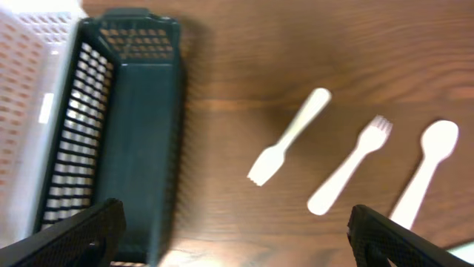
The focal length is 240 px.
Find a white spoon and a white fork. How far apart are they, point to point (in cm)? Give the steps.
White spoon: pixel (440, 136), depth ~ 31.3 cm
White fork: pixel (375, 132), depth ~ 32.1 cm
Offset in the image plane ~ 8.1 cm
Depth offset = 32.1 - 31.3 = 0.8 cm
Straight-line distance = sqrt(offset in the image plane**2 + depth offset**2) = sqrt(8.1**2 + 0.8**2) = 8.1 cm
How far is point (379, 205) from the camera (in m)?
0.30
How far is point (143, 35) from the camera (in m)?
0.30
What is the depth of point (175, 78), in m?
0.28
